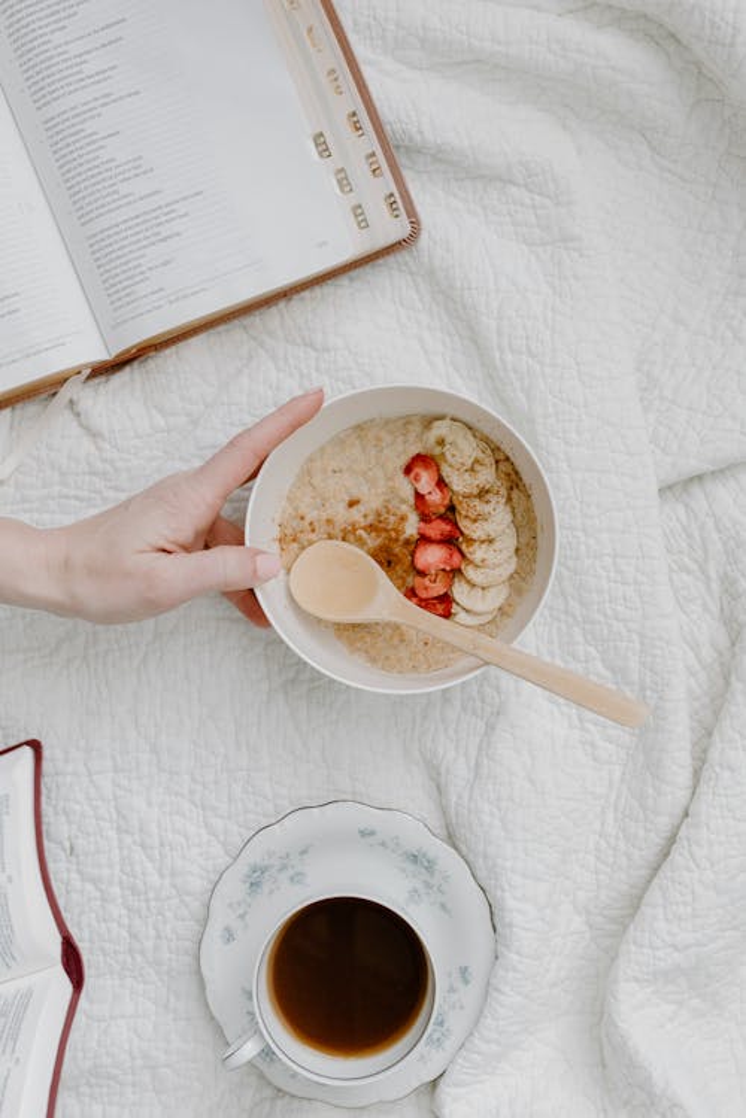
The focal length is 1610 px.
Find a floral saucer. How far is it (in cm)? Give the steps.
Location: (352, 872)
Edges: (224, 875), (487, 983)
Size in the image = √((487 - 224)² + (983 - 875)²) = 284 px
Real size ≈ 14.2 cm
Depth = focal length · real size / size in the image = 1610 · 14.2 / 284 = 80.5 cm
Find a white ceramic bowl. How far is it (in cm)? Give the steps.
Location: (282, 480)
Edges: (312, 662), (458, 394)
Size in the image = √((458 - 312)² + (662 - 394)²) = 305 px
Real size ≈ 14.7 cm
Depth = focal length · real size / size in the image = 1610 · 14.7 / 305 = 77.6 cm
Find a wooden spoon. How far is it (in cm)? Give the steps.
Location: (379, 599)
Edges: (293, 564), (645, 716)
Size in the image = √((645 - 293)² + (716 - 564)²) = 383 px
Real size ≈ 18.1 cm
Depth = focal length · real size / size in the image = 1610 · 18.1 / 383 = 76.1 cm
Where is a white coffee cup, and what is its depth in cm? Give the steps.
Location: (309, 1053)
Edges: (224, 1053), (436, 998)
Size in the image = √((436 - 224)² + (1053 - 998)²) = 219 px
Real size ≈ 10.6 cm
Depth = focal length · real size / size in the image = 1610 · 10.6 / 219 = 77.9 cm
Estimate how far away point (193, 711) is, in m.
0.83
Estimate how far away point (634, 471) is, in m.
0.81
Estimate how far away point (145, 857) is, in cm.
83.0
